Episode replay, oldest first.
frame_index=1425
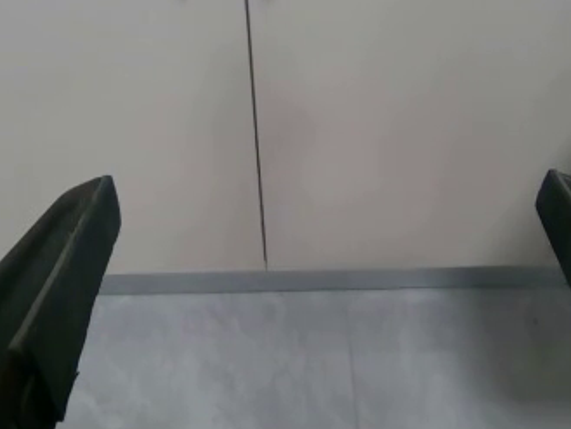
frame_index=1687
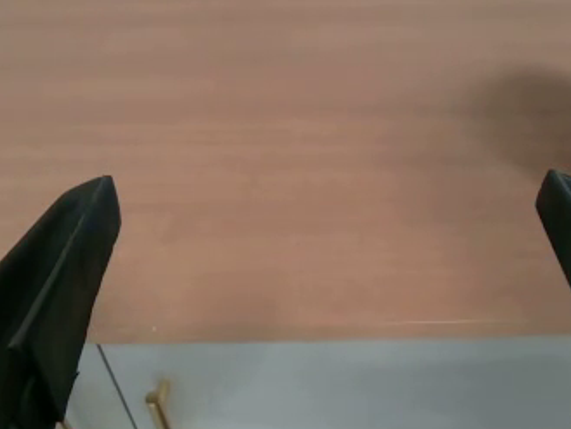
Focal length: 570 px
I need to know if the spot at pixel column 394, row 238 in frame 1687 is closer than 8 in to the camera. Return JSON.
{"value": false}

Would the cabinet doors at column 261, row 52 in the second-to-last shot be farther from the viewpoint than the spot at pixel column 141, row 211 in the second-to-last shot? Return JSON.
{"value": false}

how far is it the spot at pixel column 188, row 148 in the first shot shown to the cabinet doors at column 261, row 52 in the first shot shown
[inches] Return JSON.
{"value_in": 6.2}

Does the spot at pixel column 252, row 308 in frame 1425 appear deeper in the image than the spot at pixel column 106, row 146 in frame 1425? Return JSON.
{"value": true}

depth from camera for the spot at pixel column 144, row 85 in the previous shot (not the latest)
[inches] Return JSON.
{"value_in": 25.0}

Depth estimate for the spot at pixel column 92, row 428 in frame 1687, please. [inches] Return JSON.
{"value_in": 18.8}

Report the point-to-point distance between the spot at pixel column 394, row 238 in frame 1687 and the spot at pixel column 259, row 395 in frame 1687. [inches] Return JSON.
{"value_in": 6.3}

